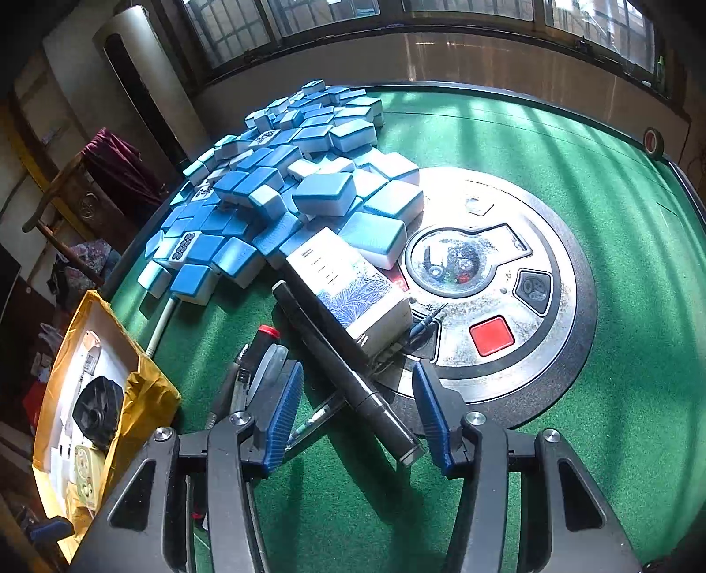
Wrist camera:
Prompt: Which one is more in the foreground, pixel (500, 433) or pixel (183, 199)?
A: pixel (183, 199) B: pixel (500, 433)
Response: B

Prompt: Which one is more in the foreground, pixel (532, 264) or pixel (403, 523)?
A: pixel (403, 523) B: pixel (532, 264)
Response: A

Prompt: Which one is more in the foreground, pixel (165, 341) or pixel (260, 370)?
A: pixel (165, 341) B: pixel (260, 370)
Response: B

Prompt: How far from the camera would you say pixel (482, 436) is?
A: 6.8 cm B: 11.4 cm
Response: A

